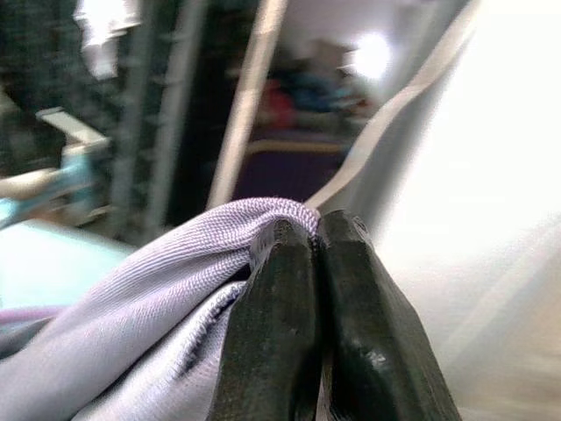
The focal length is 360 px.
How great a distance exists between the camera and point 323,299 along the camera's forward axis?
69 millimetres

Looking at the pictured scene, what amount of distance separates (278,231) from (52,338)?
0.09 meters

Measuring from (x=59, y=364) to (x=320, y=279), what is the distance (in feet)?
0.30

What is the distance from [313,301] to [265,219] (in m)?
0.04

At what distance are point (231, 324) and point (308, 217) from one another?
41 millimetres

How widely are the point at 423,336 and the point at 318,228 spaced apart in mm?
35

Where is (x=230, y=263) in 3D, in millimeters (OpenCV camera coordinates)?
(-13, 15, 94)

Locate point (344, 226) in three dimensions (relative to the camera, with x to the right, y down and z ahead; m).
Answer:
(0.015, 0.004, 0.081)

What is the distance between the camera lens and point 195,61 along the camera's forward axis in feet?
3.16

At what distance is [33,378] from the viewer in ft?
0.38

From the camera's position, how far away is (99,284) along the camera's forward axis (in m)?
0.11

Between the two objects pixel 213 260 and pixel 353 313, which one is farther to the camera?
pixel 213 260

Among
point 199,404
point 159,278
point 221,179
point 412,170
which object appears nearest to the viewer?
point 199,404

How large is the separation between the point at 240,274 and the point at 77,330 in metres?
0.06

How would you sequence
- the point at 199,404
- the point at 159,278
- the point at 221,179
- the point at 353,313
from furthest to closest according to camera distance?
the point at 221,179 → the point at 159,278 → the point at 199,404 → the point at 353,313

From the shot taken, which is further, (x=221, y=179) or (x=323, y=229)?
(x=221, y=179)

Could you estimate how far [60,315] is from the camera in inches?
4.73

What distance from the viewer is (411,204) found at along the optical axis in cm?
75.3

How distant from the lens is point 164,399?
85mm

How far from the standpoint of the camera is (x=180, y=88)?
40.85 inches

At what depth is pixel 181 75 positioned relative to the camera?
1.02 meters

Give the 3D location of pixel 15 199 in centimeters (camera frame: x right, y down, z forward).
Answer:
(-78.7, -2.7, 104.7)

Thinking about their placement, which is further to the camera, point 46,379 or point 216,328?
point 46,379
